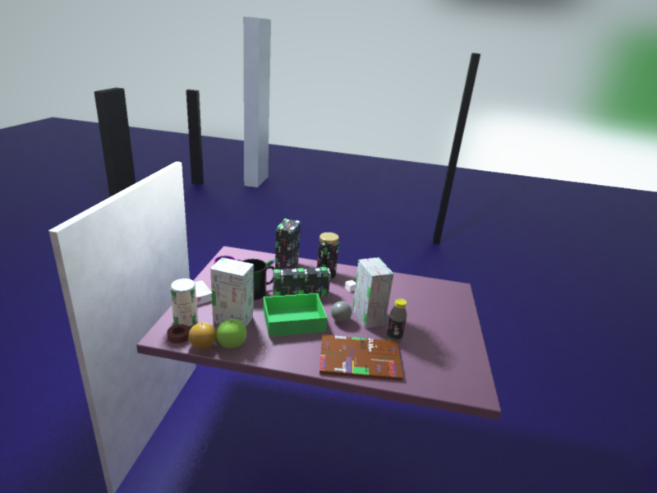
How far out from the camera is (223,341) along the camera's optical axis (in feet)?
3.64

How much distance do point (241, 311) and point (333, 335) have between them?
26.1 cm

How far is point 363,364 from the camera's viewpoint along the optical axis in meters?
1.12

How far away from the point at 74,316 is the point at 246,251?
64.3 centimetres

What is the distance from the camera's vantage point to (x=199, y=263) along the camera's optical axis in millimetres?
2805

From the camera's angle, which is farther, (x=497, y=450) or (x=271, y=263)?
(x=497, y=450)

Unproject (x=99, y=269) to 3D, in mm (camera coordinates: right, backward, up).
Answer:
(-618, -1180, -63)

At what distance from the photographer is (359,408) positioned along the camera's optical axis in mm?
1833

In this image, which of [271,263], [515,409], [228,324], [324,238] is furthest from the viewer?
[515,409]

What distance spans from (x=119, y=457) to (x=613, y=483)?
1.75m

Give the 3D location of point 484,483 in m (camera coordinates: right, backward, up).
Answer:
(0.563, -1.570, -0.852)

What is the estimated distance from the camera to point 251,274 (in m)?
1.20

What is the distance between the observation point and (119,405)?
138.0 cm

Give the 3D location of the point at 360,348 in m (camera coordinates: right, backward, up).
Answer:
(0.087, -1.171, -0.274)

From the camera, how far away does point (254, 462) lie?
61.86 inches

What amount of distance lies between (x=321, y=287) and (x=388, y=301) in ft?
0.77

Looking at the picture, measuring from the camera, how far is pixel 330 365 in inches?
43.46

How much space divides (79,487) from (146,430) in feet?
0.83

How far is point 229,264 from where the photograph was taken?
118.1 centimetres

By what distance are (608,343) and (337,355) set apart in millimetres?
1982

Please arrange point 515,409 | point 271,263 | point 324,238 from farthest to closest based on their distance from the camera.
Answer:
point 515,409, point 271,263, point 324,238

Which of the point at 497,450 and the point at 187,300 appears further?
the point at 497,450

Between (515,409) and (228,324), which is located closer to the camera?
(228,324)
